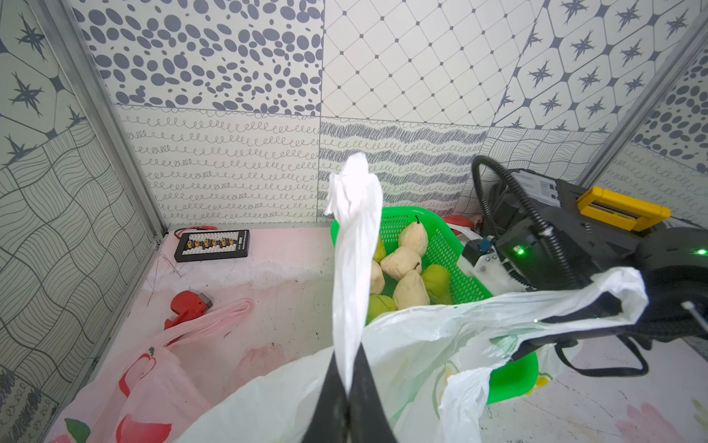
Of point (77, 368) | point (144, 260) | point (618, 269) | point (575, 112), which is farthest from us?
point (575, 112)

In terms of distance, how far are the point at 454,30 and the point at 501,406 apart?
619 millimetres

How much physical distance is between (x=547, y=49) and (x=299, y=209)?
2.103 feet

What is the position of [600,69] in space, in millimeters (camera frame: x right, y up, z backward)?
(573, 310, -563)

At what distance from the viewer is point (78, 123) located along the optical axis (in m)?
0.416

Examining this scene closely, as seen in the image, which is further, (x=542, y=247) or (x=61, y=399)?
(x=61, y=399)

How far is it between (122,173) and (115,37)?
23.1cm

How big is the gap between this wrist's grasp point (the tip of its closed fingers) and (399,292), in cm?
38.9

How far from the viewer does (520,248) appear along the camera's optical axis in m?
0.260

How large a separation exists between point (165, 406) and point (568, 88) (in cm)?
90.9

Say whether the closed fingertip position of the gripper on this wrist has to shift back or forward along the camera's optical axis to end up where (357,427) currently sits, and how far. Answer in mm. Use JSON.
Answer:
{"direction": "back", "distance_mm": 35}

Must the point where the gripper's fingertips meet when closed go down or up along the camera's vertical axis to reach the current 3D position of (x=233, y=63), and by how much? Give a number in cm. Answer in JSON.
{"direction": "up", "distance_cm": 30.5}

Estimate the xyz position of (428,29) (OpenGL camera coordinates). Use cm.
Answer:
(14.8, 32.3, -46.2)

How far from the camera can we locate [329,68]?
47.3 cm

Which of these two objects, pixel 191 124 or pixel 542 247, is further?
pixel 191 124

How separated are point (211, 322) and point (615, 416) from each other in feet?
2.224

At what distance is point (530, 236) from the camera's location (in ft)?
0.828

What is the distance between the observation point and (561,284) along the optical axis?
24.3 centimetres

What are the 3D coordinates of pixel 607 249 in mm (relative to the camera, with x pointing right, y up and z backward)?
(254, -31, -243)

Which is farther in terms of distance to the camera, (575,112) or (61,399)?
(575,112)

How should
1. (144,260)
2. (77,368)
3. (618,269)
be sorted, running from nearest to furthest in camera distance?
(618,269), (77,368), (144,260)

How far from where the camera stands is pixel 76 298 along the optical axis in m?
0.406

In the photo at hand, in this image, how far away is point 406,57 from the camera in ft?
1.583

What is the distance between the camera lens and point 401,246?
53.8cm

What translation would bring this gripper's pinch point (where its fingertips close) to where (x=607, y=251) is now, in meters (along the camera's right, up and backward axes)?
(0.252, 0.018, -0.146)

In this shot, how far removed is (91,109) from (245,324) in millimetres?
439

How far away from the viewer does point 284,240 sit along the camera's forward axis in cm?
61.1
